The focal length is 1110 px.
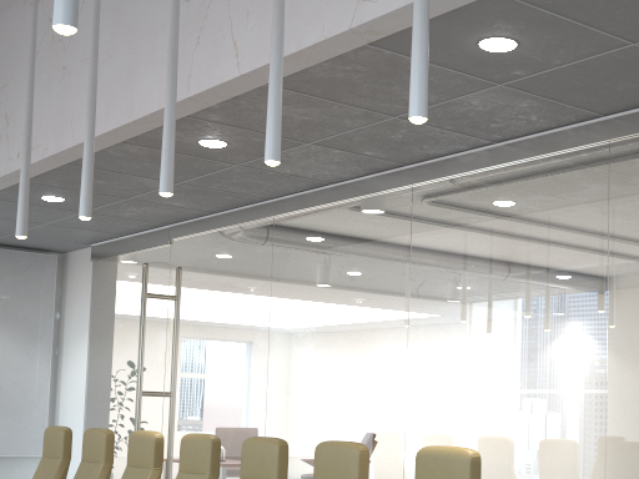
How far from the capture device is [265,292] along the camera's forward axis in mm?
10243

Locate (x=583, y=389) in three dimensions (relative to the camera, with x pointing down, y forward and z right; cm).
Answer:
(96, 690, 168)

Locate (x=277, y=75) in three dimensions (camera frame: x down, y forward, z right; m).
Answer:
(-0.71, 4.96, -0.18)

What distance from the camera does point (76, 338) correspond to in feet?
45.1

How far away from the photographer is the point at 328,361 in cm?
927

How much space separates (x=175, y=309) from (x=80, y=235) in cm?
184

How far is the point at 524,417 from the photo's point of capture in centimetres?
730

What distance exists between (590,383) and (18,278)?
879 cm

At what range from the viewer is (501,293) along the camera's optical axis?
765 centimetres

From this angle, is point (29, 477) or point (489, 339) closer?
point (489, 339)

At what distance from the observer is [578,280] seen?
706 centimetres

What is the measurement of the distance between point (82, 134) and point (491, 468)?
3.83 metres

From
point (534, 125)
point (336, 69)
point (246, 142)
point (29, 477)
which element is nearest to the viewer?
point (336, 69)

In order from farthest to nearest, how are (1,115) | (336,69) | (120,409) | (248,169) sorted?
1. (120,409)
2. (1,115)
3. (248,169)
4. (336,69)

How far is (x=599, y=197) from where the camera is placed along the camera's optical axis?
701 cm

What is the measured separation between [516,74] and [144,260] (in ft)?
22.7

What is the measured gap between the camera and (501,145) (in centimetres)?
781

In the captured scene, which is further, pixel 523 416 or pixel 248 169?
pixel 248 169

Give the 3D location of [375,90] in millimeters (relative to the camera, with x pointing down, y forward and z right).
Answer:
(-895, 6752, 340)

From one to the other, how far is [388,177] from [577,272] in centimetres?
221

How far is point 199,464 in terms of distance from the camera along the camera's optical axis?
7.24 m

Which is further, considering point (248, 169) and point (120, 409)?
point (120, 409)

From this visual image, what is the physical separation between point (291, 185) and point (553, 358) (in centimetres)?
326
